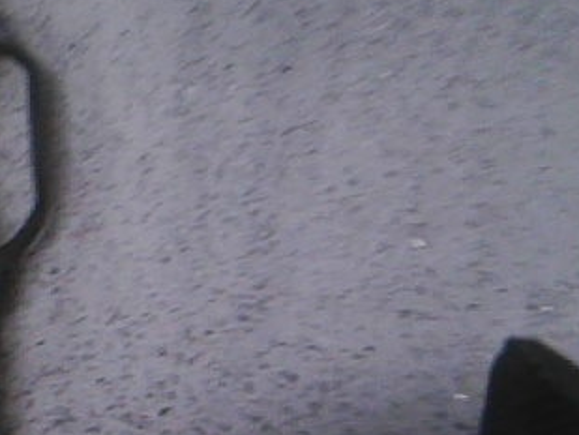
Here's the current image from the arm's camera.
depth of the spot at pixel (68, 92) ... 30.8 cm
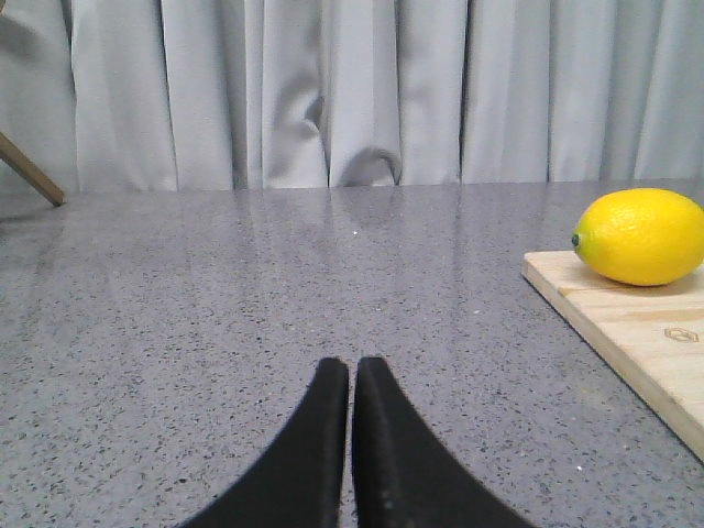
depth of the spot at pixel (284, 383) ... 29.2 cm
